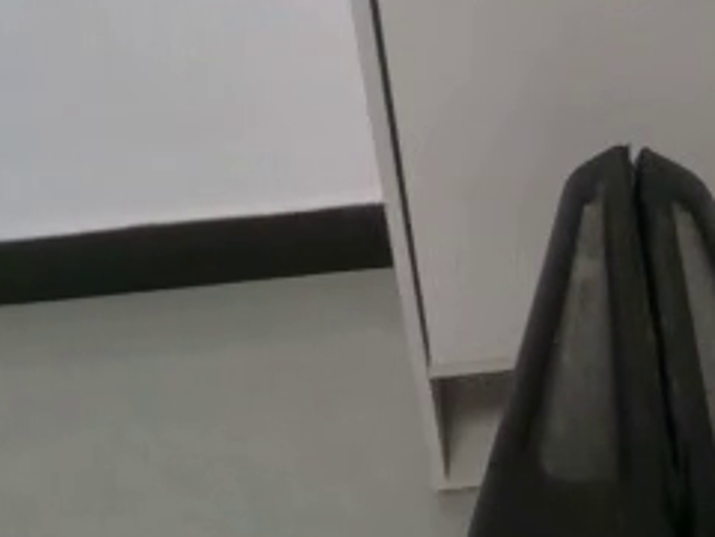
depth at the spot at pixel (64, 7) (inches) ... 27.1
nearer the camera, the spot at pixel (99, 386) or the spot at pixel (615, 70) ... spot at pixel (615, 70)
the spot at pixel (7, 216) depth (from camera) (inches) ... 31.4
